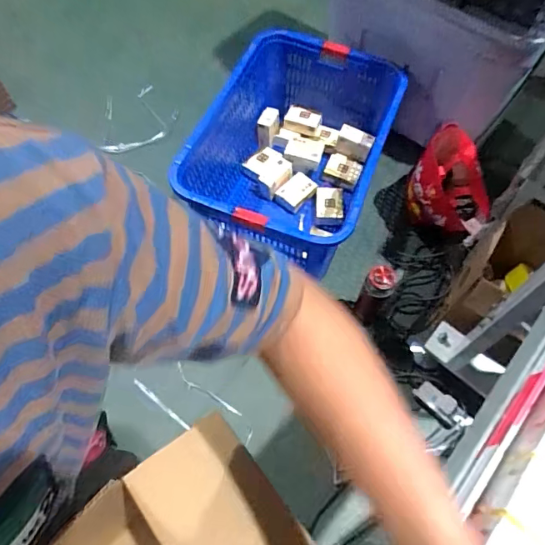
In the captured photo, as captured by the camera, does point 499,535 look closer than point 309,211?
Yes

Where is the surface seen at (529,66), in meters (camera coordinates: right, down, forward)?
(0.718, -0.577, 1.241)

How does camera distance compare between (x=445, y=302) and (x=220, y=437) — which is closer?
(x=220, y=437)

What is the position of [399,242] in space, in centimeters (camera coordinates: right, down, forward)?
(42.0, -10.3, 152.3)

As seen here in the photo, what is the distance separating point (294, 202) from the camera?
1.511 metres

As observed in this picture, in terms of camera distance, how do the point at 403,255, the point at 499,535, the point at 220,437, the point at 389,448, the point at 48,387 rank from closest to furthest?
the point at 48,387
the point at 389,448
the point at 499,535
the point at 220,437
the point at 403,255

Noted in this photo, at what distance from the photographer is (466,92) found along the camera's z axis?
55.82 inches

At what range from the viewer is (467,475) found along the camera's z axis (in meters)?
0.416

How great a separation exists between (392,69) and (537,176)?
0.531 meters

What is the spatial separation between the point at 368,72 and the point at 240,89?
403 millimetres

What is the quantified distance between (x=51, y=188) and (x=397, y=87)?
4.370 ft

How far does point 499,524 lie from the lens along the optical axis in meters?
0.359

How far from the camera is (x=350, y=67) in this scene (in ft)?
4.671

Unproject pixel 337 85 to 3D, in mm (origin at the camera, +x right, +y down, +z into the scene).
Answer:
(218, -628, 1525)

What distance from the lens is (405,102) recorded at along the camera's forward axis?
5.171 ft

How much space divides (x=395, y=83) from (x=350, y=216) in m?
0.472

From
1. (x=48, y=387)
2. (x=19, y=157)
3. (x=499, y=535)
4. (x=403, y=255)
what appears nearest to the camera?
(x=19, y=157)

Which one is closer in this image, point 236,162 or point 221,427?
point 221,427

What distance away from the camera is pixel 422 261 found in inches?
57.29

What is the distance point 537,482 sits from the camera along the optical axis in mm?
369

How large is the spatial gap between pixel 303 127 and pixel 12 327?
4.997ft

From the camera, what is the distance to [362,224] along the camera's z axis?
1.644 meters

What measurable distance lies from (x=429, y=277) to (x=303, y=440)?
606 millimetres
